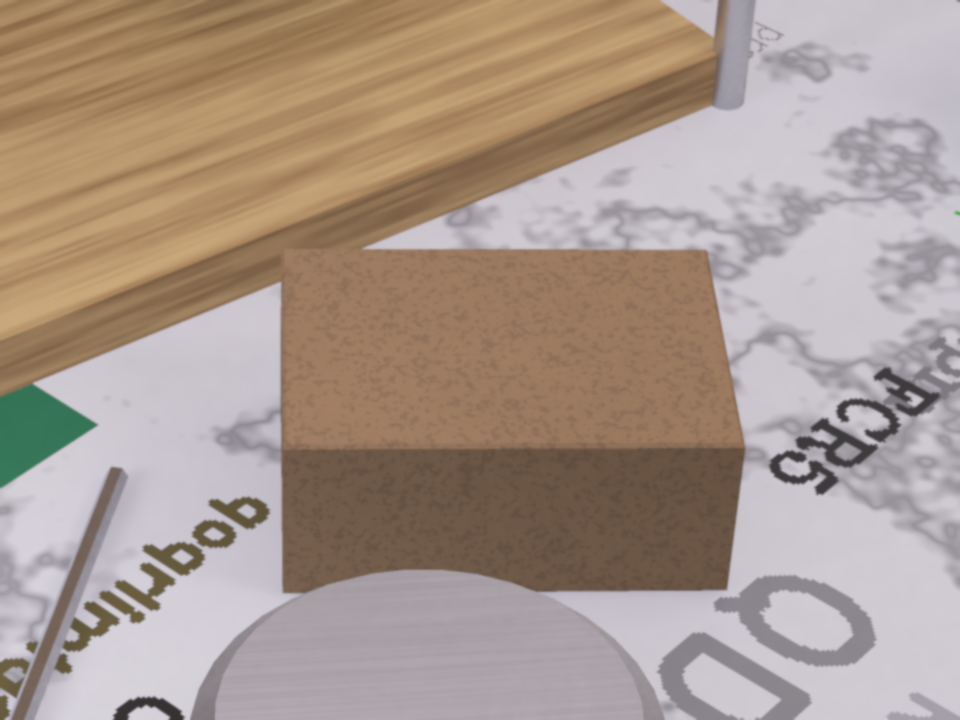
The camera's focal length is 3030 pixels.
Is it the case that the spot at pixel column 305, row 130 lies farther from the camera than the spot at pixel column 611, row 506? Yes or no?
Yes.
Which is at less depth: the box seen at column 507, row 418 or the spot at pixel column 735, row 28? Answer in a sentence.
The box seen at column 507, row 418 is closest.
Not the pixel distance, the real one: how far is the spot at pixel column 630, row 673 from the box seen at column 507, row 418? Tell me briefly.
Roughly 0.160 metres in a straight line.
